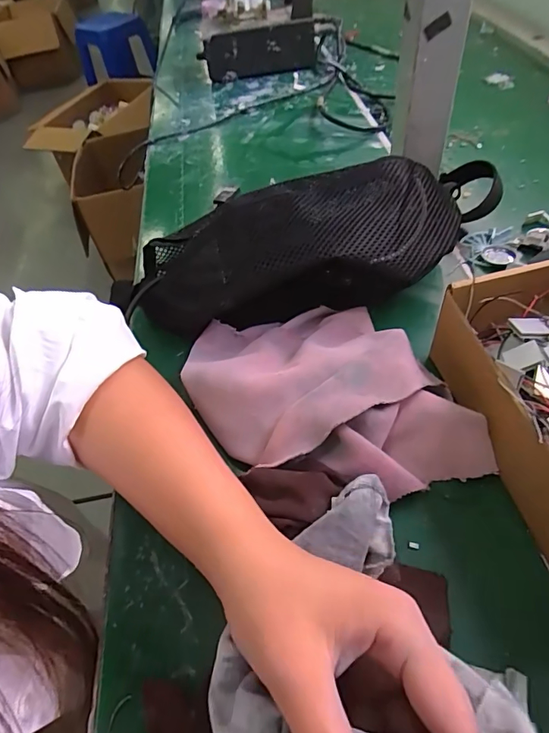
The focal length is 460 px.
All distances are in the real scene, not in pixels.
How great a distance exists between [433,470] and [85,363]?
221mm

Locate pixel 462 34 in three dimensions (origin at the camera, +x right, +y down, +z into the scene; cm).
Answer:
(14.6, -25.8, 35.5)

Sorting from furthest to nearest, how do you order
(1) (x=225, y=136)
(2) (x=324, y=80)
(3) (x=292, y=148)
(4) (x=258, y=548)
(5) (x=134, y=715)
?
(2) (x=324, y=80) > (1) (x=225, y=136) > (3) (x=292, y=148) > (5) (x=134, y=715) > (4) (x=258, y=548)

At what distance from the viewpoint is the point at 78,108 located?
230.6cm

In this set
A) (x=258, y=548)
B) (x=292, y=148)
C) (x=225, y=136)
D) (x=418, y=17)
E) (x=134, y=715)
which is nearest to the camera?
(x=258, y=548)

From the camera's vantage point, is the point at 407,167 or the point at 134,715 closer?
the point at 134,715

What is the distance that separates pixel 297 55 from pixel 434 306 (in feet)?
1.96

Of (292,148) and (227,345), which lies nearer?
(227,345)

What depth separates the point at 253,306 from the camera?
0.35 m

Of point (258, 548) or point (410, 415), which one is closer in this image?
point (258, 548)

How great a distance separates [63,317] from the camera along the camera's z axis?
0.942 ft

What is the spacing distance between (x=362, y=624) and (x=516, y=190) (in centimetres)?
49.8

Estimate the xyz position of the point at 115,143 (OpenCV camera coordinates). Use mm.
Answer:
(-532, -746, 1530)

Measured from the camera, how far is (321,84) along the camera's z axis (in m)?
0.71

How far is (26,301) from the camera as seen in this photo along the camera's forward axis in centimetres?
29.1

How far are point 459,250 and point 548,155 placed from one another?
8.85 inches

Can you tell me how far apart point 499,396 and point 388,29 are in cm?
88.2

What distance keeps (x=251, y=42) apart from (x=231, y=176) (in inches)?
13.45

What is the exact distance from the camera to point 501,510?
26.9cm

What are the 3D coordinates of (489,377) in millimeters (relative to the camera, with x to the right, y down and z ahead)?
(122, 6, 259)

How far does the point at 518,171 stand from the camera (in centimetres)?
52.1

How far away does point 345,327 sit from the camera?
34.8 centimetres

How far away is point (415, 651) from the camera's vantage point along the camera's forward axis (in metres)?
0.16
